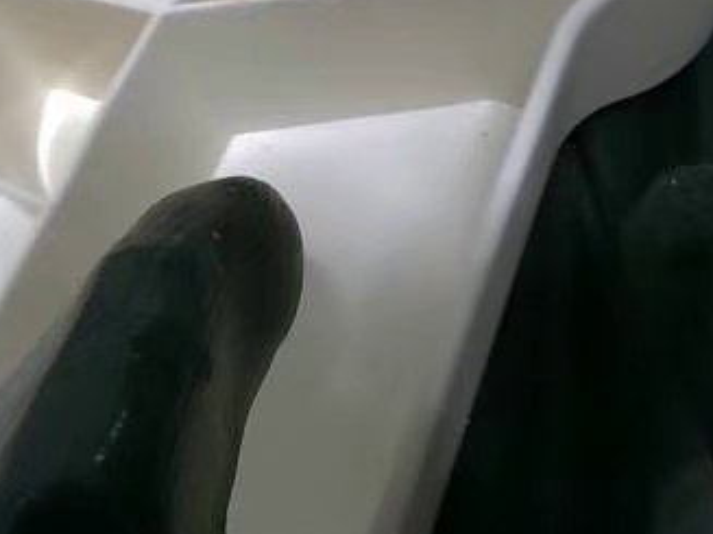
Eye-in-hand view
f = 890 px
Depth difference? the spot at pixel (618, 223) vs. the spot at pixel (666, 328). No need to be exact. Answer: 3 cm
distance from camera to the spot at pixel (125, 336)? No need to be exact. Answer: 7 cm
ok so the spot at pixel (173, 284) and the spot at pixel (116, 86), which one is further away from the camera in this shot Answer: The spot at pixel (116, 86)
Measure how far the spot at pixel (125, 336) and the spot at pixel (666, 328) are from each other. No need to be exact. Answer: 5 cm
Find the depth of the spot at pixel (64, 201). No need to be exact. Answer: 12 cm
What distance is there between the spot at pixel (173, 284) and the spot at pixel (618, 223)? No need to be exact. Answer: 7 cm
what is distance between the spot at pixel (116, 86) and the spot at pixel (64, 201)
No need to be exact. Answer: 2 cm
